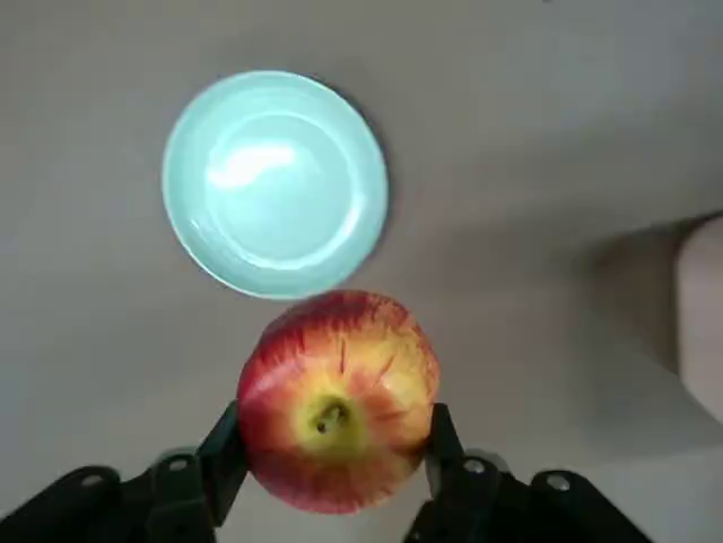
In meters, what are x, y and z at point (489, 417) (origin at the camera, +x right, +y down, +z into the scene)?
(0.131, 0.146, 0.454)

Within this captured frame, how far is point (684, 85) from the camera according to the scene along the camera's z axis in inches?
14.54

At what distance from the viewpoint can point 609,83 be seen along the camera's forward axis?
0.371 m

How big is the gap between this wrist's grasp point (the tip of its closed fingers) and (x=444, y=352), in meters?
0.296

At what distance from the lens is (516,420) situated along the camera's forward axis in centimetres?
45.4

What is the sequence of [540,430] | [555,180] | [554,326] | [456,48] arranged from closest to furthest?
[456,48] < [555,180] < [554,326] < [540,430]

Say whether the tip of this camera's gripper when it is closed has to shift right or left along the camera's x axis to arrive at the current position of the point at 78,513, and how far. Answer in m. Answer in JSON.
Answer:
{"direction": "left", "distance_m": 0.051}

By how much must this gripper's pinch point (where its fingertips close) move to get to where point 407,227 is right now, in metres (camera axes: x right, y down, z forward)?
(0.049, -0.097, 0.251)

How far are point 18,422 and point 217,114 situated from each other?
405 mm

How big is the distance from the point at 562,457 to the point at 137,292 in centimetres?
47.2

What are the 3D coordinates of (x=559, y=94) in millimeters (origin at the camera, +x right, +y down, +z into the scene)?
(169, -158, 375)

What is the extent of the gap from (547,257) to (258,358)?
34.9 cm

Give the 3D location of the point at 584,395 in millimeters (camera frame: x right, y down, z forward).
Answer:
(226, 120, 444)

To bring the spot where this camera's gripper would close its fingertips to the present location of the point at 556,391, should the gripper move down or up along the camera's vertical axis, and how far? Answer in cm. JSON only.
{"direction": "down", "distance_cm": 6.6}

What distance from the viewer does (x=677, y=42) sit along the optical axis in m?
0.361

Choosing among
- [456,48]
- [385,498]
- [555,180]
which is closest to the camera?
[385,498]

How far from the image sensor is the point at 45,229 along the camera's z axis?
1.382ft

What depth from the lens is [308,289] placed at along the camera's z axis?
410 millimetres

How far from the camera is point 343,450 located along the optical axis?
0.127 metres

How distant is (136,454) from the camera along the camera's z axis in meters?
0.481

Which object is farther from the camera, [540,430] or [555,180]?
[540,430]

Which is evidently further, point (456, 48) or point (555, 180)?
point (555, 180)

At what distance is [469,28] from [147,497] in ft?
1.299

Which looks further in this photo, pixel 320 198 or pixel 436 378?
pixel 320 198

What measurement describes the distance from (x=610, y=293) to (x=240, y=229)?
35.6 cm

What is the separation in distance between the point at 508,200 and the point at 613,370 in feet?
0.673

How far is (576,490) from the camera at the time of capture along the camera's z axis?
94mm
